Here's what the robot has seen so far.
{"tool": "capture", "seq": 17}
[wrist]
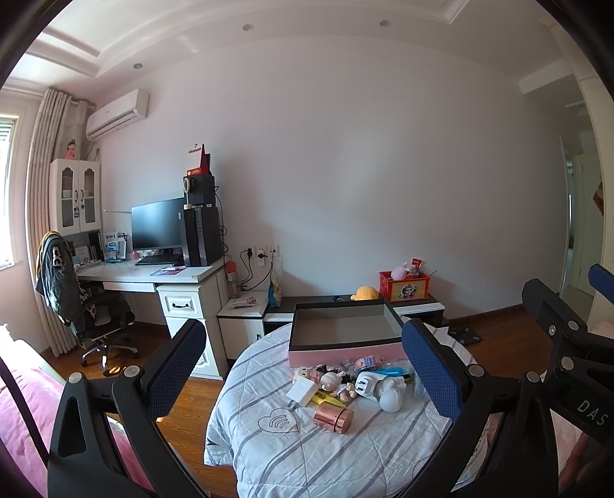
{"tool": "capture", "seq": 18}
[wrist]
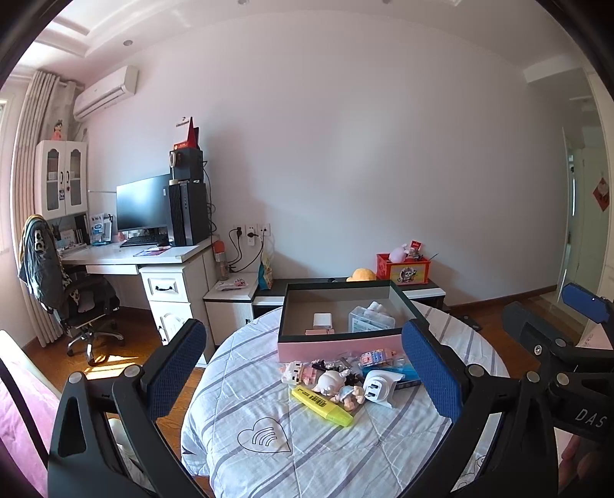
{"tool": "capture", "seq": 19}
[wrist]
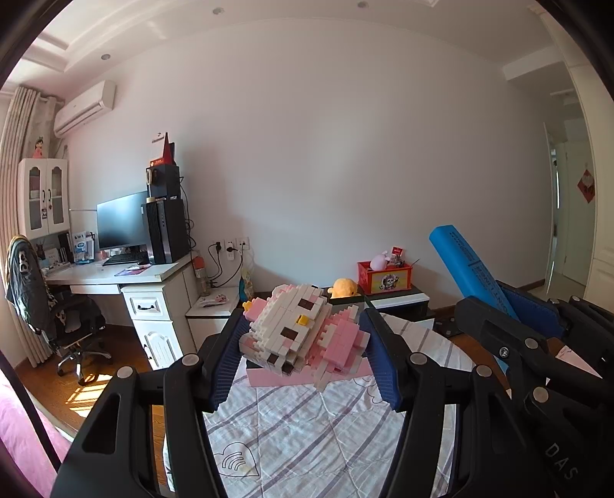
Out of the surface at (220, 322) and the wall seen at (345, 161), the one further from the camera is the wall seen at (345, 161).
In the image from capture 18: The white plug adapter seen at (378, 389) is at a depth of 262mm.
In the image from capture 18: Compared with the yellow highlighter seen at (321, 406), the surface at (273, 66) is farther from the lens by 1023mm.
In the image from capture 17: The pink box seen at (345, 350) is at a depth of 471mm.
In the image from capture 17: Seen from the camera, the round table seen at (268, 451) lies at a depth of 258mm.
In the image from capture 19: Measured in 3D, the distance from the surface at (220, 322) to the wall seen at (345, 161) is 1274mm.
